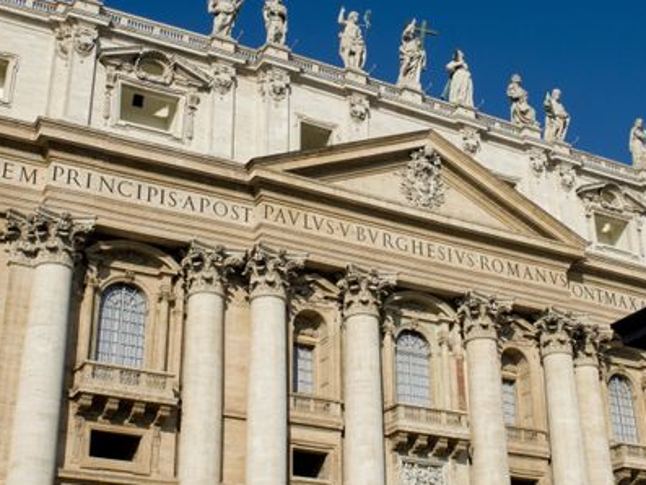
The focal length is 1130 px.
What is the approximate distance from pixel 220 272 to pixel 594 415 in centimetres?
1317

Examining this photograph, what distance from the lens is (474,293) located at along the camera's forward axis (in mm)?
33792

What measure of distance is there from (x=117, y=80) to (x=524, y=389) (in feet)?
50.5

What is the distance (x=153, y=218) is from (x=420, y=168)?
346 inches

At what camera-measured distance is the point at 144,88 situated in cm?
3188

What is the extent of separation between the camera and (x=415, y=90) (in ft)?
122

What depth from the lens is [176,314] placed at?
98.1 feet

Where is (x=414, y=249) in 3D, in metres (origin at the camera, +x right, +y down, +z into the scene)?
(2.71, 0.21, 33.62)

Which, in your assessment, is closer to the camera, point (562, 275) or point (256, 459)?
point (256, 459)

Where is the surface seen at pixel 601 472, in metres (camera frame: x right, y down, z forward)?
(8.40, 6.94, 34.22)

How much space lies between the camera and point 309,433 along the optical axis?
30.2m

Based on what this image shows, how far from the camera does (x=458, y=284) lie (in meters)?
33.9

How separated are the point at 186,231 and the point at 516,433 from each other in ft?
38.4

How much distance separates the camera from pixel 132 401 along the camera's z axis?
27.8 meters

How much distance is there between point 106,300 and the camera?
2943cm

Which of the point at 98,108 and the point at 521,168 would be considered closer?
the point at 98,108

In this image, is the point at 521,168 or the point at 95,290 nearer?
the point at 95,290

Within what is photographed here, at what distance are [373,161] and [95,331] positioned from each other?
9.70 metres

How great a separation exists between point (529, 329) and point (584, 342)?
6.72 feet

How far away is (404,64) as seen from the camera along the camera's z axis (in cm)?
3760

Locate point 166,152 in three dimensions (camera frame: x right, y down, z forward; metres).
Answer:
(-4.12, -2.40, 30.13)
